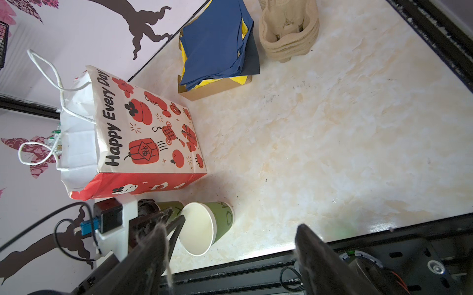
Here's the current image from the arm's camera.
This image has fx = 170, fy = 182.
**Question:** Moving sideways at a steady speed, the bag seen at 127,153 would exit the picture quickest by heading which way, right or left?
Options: left | right
**Answer:** left

**Question:** Would the cup survive a crop that discards everything to the left of the gripper?
Options: no | yes
**Answer:** no

